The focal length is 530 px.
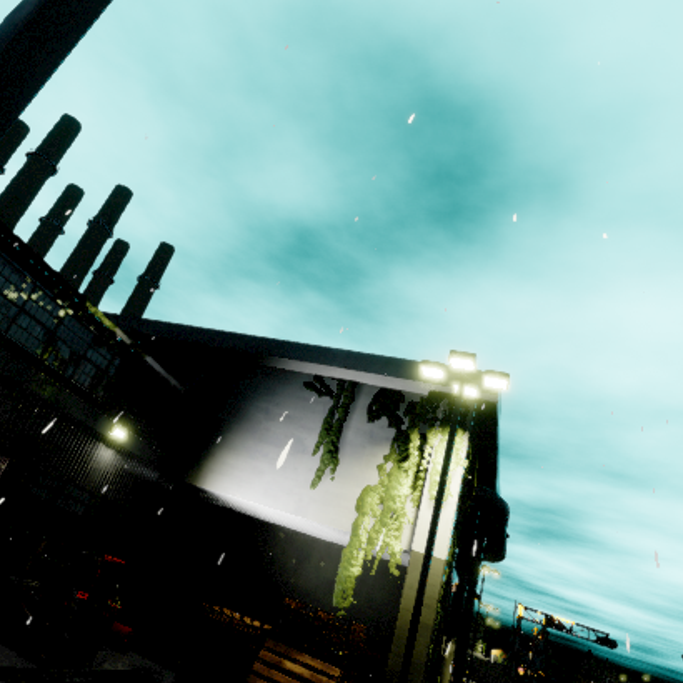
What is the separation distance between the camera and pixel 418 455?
17.6 m

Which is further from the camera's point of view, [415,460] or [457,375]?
[415,460]

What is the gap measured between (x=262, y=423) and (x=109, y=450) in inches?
221

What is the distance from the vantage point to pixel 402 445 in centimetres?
1781

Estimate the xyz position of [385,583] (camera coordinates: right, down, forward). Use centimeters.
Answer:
(148, 863, 1974)

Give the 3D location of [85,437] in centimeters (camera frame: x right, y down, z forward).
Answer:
(-724, 271, 1455)

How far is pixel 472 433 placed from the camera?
17.0 m

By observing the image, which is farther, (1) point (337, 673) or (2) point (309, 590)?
(2) point (309, 590)

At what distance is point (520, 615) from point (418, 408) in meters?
43.8

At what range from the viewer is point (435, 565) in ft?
50.9

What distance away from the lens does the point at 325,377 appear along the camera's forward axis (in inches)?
779

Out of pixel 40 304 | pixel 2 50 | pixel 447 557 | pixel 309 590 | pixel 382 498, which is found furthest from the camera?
pixel 309 590

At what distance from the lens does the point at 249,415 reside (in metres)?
19.7

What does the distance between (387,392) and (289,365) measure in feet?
12.4

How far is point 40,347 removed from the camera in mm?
12829

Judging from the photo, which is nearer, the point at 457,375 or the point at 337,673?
the point at 337,673

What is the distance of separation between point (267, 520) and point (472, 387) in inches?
410

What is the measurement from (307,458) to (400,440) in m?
3.22

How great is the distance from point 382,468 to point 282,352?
17.8 feet

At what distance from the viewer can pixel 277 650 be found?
13.1 m

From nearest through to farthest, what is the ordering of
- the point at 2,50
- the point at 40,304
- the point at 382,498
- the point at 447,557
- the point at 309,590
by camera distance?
the point at 2,50, the point at 40,304, the point at 447,557, the point at 382,498, the point at 309,590

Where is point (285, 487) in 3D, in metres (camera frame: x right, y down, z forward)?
(-1.94, 4.89, 18.07)

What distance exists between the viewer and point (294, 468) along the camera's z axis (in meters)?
18.3
